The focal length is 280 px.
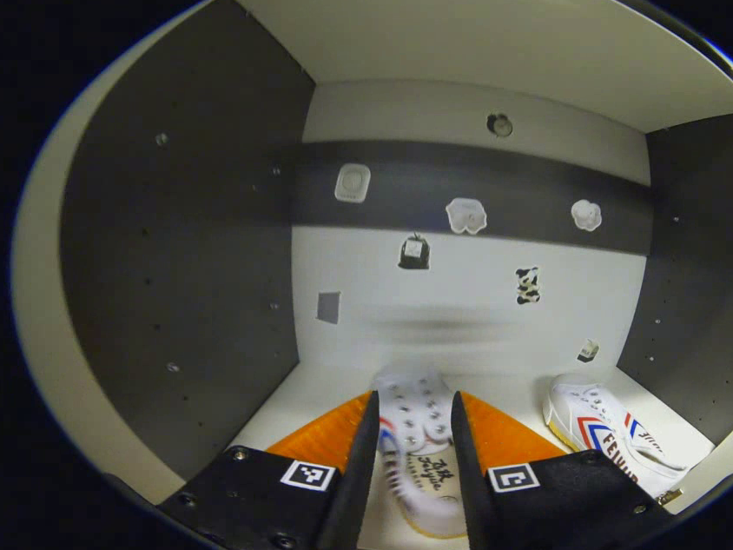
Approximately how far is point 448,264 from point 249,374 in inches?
9.79

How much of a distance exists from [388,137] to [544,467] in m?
0.326

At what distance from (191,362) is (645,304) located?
0.513m

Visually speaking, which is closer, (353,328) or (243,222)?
(243,222)

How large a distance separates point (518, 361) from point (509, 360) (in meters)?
0.013

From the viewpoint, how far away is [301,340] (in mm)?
355

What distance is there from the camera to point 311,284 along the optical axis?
0.330 m

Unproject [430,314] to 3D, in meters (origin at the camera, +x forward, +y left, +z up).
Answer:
(0.314, -0.074, -0.052)

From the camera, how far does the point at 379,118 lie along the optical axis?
268 mm

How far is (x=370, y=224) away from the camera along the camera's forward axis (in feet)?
0.983

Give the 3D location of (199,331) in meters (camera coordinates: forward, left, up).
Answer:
(0.178, 0.128, -0.046)

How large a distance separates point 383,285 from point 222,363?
196 millimetres

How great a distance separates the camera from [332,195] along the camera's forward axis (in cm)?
29.8

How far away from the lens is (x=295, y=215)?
1.023 ft

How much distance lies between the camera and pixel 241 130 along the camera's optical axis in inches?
7.37

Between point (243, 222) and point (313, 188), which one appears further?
point (313, 188)

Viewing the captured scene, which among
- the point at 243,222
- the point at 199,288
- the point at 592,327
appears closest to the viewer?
the point at 199,288

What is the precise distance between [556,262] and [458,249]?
12.4cm

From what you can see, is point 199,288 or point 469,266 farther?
point 469,266

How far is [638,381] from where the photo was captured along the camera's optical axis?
8.36 inches

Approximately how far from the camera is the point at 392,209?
291 mm

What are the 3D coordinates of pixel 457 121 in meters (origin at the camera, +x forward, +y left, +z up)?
(0.253, -0.092, 0.196)

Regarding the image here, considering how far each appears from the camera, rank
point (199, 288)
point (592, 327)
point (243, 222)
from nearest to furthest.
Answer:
point (199, 288), point (243, 222), point (592, 327)
